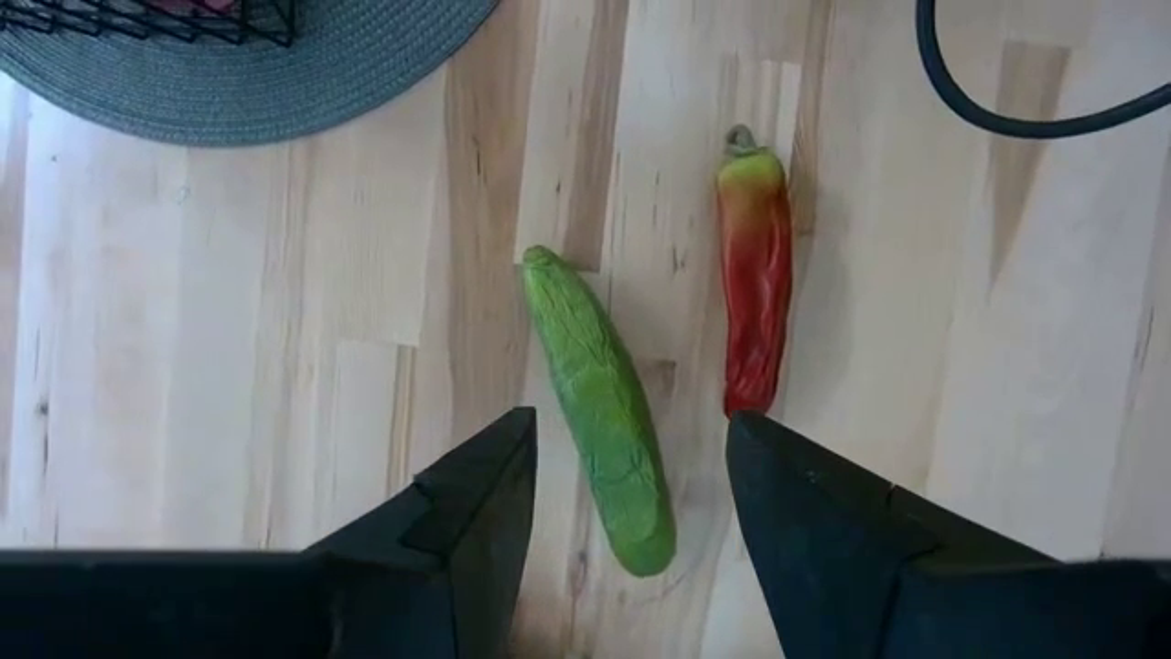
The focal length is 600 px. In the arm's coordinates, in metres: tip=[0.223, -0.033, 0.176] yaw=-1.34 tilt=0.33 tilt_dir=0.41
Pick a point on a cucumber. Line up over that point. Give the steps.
Cucumber: pixel (601, 412)
Spot straight below the gripper: (634, 366)
Offset right in the picture ≈ -0.015 m
Offset up in the picture ≈ -0.020 m
Picture right, in the arm's axes = (cos(yaw), sin(yaw)) = (cos(-1.34), sin(-1.34)) = (0.229, -0.973)
Picture up, in the arm's axes = (-sin(yaw), cos(yaw)) = (0.973, 0.229)
Move = offset right * picture right + offset up * picture up = -0.015 * (0.229, -0.973) + (-0.020) * (0.973, 0.229) = (-0.023, 0.010) m
Goal = tip + move = (0.223, -0.033) + (-0.023, 0.010) = (0.200, -0.023) m
Length of the move = sqrt((-0.023)^2 + 0.010^2) = 0.025 m
Lined up to begin with (within 0.02 m)? 0.025 >= 0.02, so no
